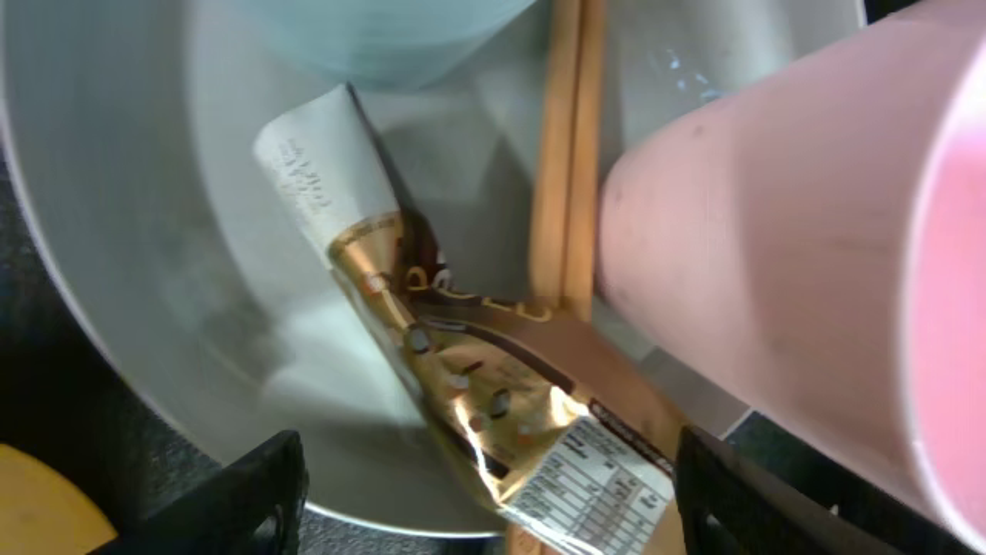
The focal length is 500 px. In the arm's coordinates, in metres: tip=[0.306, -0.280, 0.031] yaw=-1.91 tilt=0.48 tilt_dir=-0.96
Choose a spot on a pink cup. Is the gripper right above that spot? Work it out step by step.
Pink cup: at (792, 241)
Where the gripper would land: (489, 455)
Offset right in the image ≈ 0.027 m
Offset up in the image ≈ 0.041 m
Image right, in the arm's axes = (cos(yaw), sin(yaw)) = (cos(-1.91), sin(-1.91)) = (-0.333, -0.943)
Image up, in the arm's axes = (-sin(yaw), cos(yaw)) = (0.943, -0.333)
Move = offset right × image right + offset up × image up = 0.027 × (-0.333, -0.943) + 0.041 × (0.943, -0.333) = (0.030, -0.039) m
Goal = tip + move = (0.306, -0.280) + (0.030, -0.039) = (0.336, -0.319) m
Length of the move = √(0.030² + (-0.039)²) = 0.049 m
Lined up (within 0.02 m)? 0.049 ≥ 0.02, so no
